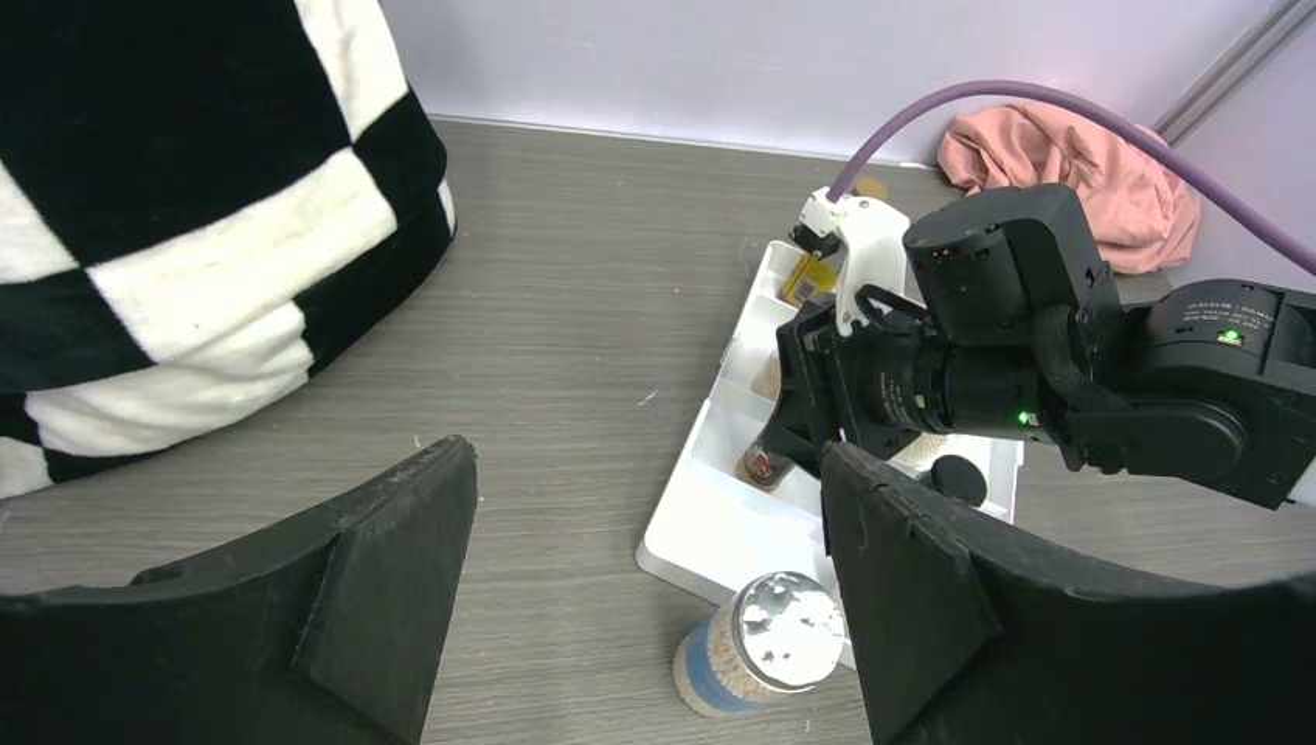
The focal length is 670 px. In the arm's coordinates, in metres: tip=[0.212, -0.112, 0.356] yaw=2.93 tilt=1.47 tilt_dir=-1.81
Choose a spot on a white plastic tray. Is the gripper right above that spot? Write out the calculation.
White plastic tray: at (728, 534)
Where the gripper would land: (530, 701)
Offset right in the picture ≈ 0.137 m
Offset up in the picture ≈ 0.120 m
Picture right, in the arm's axes = (cos(yaw), sin(yaw)) = (cos(2.93), sin(2.93)) = (-0.978, 0.210)
Picture up, in the arm's axes = (-sin(yaw), cos(yaw)) = (-0.210, -0.978)
Move = offset right * picture right + offset up * picture up = 0.137 * (-0.978, 0.210) + 0.120 * (-0.210, -0.978) = (-0.159, -0.089) m
New position = tip + move = (0.212, -0.112) + (-0.159, -0.089) = (0.053, -0.201) m
Length of the move = sqrt((-0.159)^2 + (-0.089)^2) = 0.182 m
Lined up (within 0.02 m)? 0.182 >= 0.02, so no
